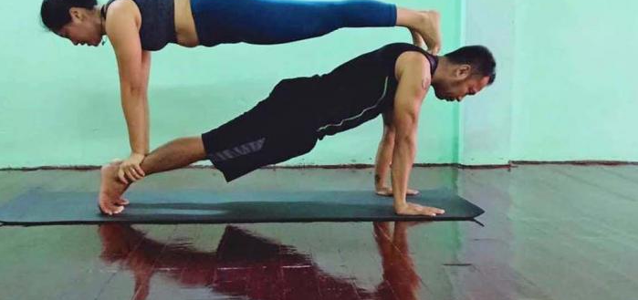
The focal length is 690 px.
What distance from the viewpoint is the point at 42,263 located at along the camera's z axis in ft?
6.83

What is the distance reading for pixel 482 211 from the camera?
288cm

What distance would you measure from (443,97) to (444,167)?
1551 mm

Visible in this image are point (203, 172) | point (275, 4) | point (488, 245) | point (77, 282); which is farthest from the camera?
point (203, 172)

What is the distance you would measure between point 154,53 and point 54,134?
2.60ft

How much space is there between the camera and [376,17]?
2.82 metres

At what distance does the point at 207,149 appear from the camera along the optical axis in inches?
106

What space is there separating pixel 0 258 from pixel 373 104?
1.47m

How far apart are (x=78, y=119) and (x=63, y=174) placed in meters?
0.40

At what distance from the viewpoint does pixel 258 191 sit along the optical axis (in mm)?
3350

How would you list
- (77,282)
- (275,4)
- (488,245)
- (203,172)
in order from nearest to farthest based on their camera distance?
(77,282) → (488,245) → (275,4) → (203,172)

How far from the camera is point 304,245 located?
234 centimetres

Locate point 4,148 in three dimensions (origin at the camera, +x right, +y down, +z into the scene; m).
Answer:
(-1.91, -0.01, 4.19)

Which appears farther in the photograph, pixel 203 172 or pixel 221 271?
pixel 203 172

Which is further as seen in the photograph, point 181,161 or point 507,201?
point 507,201

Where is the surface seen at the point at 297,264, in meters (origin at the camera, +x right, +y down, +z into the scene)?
(-0.07, 0.34, 2.09)

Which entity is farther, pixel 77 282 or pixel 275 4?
pixel 275 4

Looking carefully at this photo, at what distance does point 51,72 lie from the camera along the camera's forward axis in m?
4.15

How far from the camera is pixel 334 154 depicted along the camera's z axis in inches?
174

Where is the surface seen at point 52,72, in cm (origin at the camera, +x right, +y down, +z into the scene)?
(-161, -47, 416)

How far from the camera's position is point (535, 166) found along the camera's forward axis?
14.5ft

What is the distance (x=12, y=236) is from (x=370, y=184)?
70.8 inches

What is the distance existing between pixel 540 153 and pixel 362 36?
1.39m
